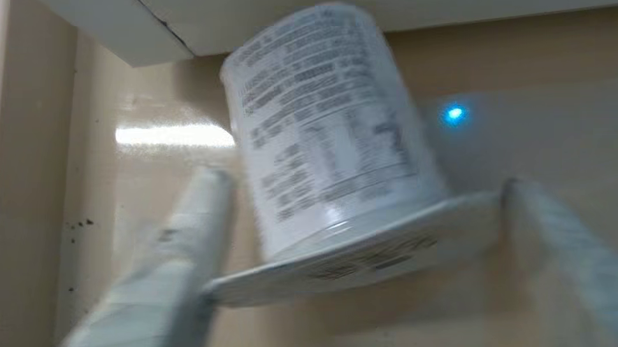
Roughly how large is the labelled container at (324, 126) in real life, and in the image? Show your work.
Physical size ≈ 4.5 cm
Edge pixels: (244, 158), (408, 93)
Size in the image = √((408 - 244)² + (158 - 93)²) = 176 px
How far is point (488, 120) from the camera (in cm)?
13.1
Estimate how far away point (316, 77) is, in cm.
9.6
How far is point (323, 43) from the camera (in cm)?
9.8
